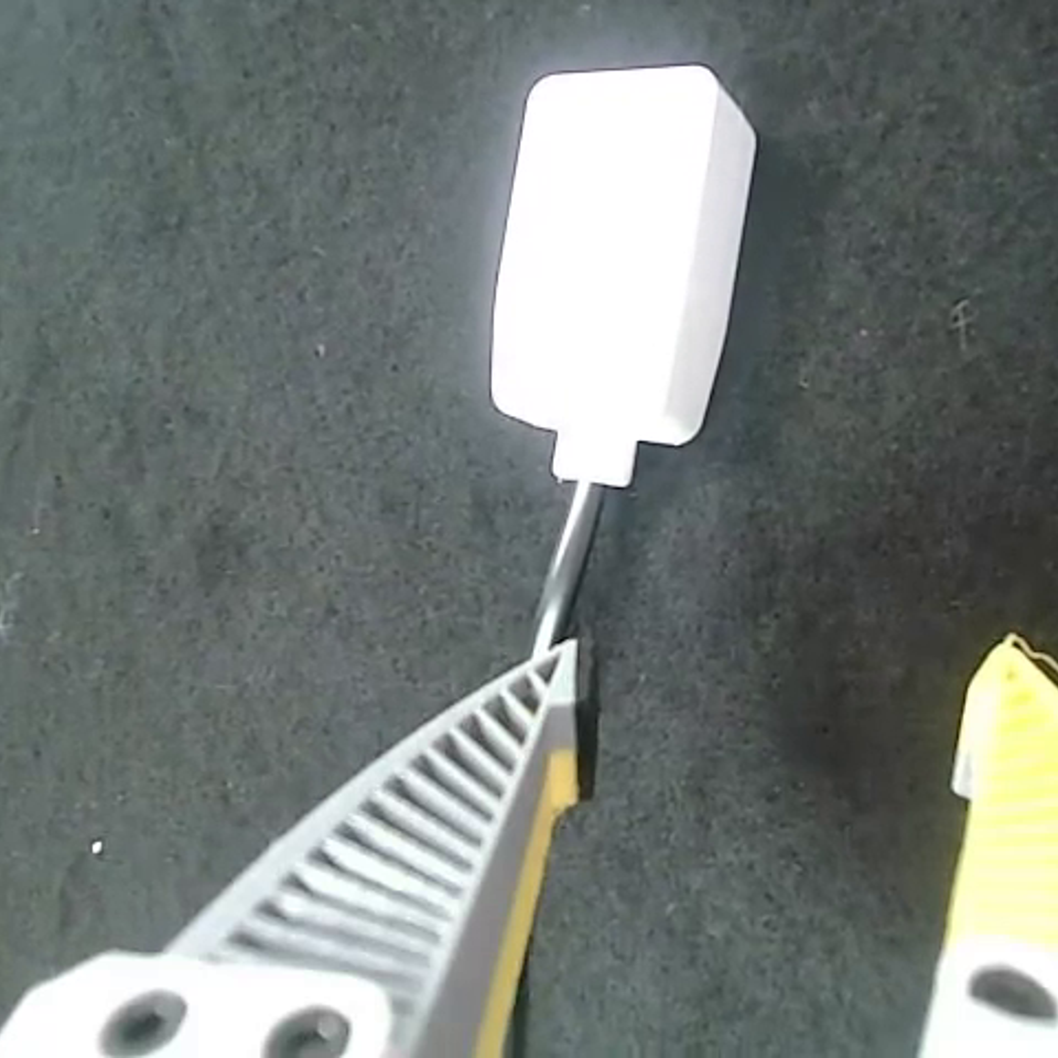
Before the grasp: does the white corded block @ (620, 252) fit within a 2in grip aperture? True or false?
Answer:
true
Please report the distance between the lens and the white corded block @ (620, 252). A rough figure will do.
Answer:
approx. 5in
